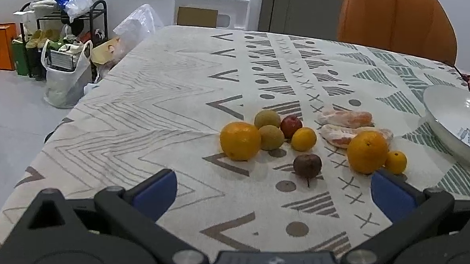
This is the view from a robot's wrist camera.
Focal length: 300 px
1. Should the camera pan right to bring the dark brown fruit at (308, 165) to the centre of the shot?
Yes
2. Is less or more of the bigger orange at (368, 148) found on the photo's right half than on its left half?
More
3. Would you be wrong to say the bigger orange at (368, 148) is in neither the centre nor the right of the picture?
Yes
